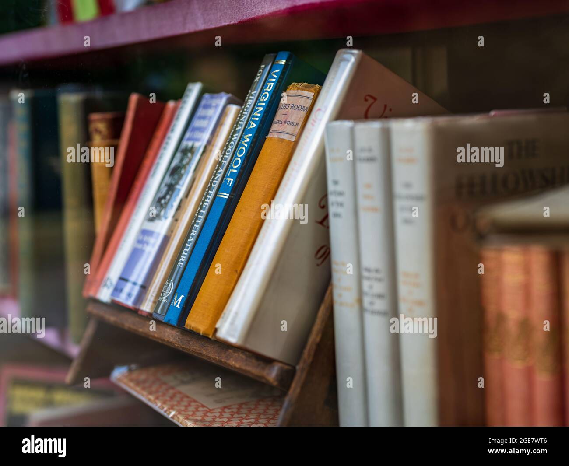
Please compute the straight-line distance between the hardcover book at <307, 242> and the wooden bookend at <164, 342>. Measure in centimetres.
I'd say 15.2 centimetres.
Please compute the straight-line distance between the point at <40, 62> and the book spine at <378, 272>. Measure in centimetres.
I'd say 53.9 centimetres.
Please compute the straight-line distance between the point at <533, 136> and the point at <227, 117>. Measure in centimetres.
I'd say 25.2 centimetres.
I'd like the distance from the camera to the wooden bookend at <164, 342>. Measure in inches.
About 26.8 inches.
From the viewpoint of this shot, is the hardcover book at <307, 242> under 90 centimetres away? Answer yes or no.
yes
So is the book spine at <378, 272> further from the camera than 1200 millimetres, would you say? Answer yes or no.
no
